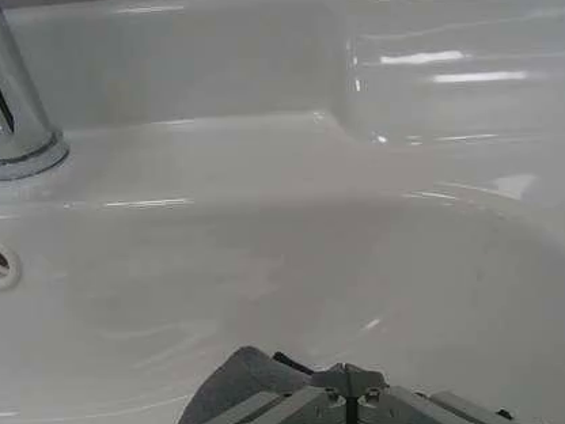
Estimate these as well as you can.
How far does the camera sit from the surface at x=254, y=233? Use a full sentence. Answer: The surface at x=254, y=233 has a depth from the camera of 25.7 centimetres.
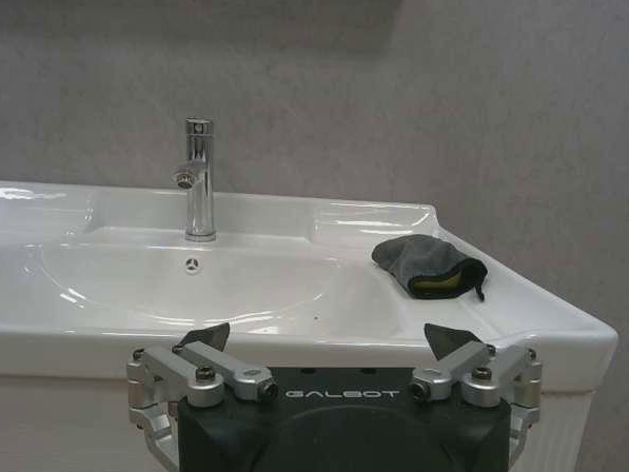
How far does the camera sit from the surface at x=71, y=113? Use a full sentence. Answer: The surface at x=71, y=113 has a depth from the camera of 68.7 centimetres.
